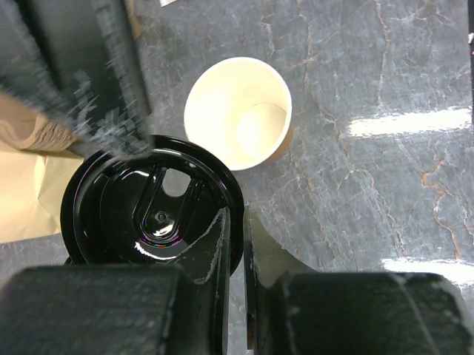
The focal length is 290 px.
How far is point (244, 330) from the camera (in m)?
0.06
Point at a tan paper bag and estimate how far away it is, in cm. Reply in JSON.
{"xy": [33, 177], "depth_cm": 33.7}
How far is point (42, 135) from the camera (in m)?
0.32
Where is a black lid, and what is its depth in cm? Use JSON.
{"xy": [121, 218], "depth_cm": 15.7}
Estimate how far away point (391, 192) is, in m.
0.27
